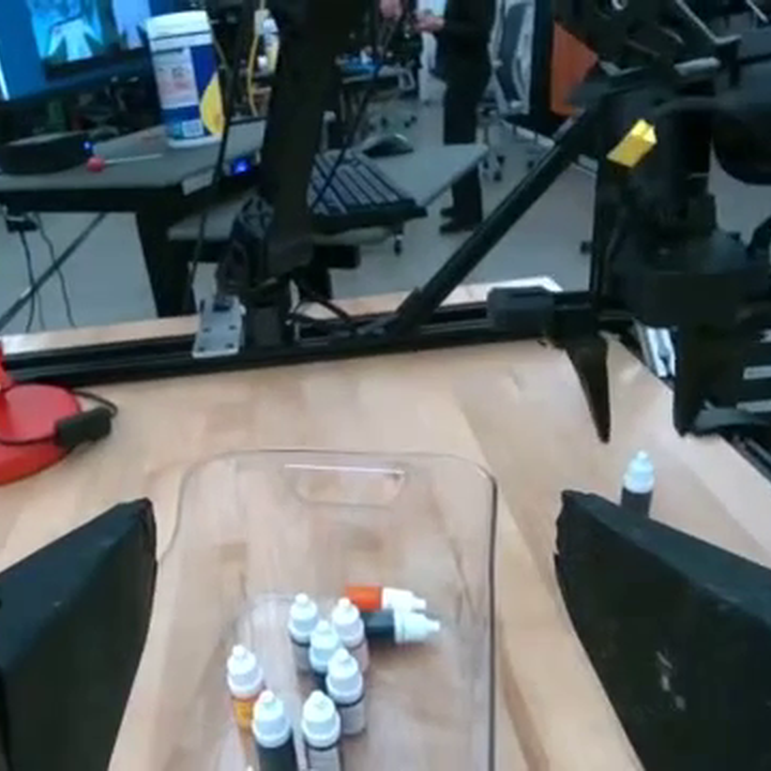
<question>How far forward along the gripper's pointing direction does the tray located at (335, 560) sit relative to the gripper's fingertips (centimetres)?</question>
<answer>The tray located at (335, 560): 30.1 centimetres.</answer>
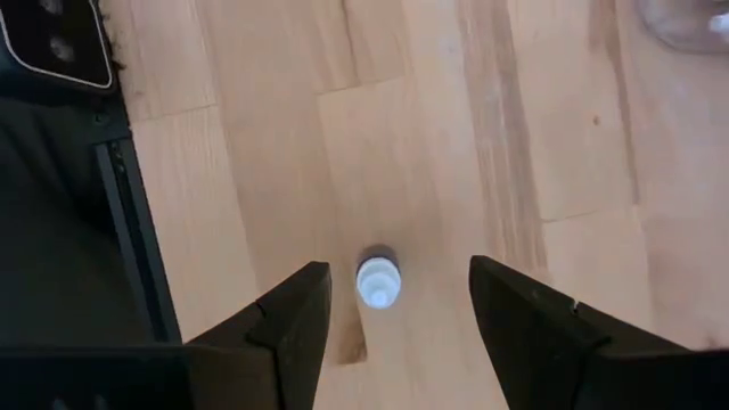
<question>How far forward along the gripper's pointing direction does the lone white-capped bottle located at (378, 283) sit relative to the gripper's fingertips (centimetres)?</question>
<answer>The lone white-capped bottle located at (378, 283): 3.1 centimetres.</answer>
